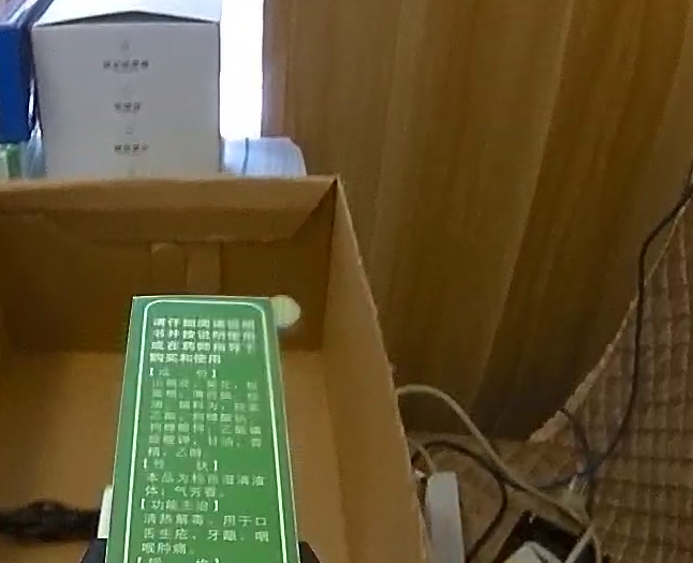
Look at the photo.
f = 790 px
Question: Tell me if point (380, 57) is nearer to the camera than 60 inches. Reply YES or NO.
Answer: YES.

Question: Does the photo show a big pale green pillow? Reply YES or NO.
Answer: NO.

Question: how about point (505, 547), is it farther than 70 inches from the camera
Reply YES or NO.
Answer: NO.

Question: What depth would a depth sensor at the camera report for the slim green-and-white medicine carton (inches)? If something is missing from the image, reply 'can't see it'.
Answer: About 4.2 inches.

